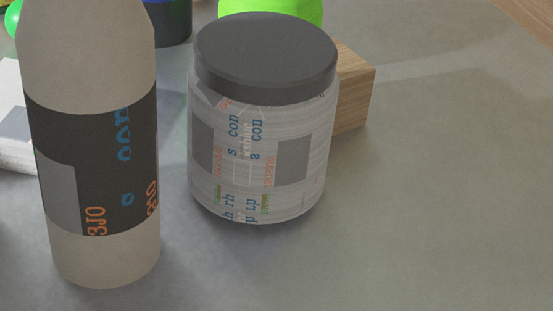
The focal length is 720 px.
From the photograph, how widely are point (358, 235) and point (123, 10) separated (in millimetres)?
203

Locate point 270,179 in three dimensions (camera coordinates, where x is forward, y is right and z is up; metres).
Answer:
(0.399, -0.004, -0.013)

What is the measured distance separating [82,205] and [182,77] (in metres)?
0.218

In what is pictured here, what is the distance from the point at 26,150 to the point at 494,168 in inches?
11.96

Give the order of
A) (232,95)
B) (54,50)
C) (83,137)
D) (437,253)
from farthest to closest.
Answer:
(437,253)
(232,95)
(83,137)
(54,50)

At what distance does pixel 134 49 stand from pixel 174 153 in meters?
0.174

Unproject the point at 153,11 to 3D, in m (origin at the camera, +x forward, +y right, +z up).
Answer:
(0.552, -0.094, 0.111)

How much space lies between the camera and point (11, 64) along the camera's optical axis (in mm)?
491

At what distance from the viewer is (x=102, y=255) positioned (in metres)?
0.366

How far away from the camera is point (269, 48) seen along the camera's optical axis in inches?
15.36

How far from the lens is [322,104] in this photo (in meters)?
0.386

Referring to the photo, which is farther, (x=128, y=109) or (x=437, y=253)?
(x=437, y=253)

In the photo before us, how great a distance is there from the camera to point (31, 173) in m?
0.446

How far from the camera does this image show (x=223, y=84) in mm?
370

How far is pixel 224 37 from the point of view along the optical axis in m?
0.395

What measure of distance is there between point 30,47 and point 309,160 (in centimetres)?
16.7

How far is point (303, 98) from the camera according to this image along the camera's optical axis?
37.5 cm

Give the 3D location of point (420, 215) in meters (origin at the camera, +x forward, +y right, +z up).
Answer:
(0.447, 0.090, -0.037)

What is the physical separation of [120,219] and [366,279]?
0.463ft

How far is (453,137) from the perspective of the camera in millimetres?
512

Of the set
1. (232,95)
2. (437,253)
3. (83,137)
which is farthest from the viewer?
(437,253)

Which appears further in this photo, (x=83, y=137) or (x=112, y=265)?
(x=112, y=265)
